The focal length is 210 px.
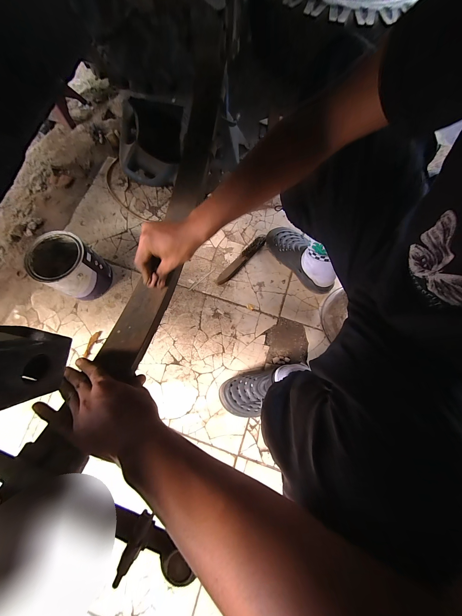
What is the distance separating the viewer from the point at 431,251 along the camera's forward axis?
0.243m

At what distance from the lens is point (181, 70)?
860 mm

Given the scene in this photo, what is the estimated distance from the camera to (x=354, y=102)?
0.261 meters

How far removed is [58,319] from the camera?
663 mm

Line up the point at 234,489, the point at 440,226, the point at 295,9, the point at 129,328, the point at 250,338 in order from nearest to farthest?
1. the point at 234,489
2. the point at 440,226
3. the point at 129,328
4. the point at 250,338
5. the point at 295,9

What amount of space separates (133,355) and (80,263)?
14.31 inches

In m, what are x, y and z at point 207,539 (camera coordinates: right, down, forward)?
(-0.017, 0.166, 0.153)

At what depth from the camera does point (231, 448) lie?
58.0 cm

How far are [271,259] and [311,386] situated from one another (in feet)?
1.571

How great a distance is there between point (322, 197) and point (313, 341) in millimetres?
395

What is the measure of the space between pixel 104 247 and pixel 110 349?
522mm

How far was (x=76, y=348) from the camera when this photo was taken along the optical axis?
64.7 centimetres

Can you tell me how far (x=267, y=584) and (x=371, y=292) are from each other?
41.6 centimetres

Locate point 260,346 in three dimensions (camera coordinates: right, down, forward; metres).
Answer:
(0.090, 0.120, 0.657)

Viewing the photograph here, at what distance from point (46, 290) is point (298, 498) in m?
0.859

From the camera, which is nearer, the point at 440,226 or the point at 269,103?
the point at 440,226

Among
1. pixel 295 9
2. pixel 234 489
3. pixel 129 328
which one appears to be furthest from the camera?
pixel 295 9

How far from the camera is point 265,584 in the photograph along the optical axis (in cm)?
12.5

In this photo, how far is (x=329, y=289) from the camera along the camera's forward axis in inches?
26.03

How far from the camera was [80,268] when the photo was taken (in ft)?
1.845

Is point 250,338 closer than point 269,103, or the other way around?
point 250,338

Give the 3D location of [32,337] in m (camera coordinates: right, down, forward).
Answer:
(-0.197, 0.029, 0.211)
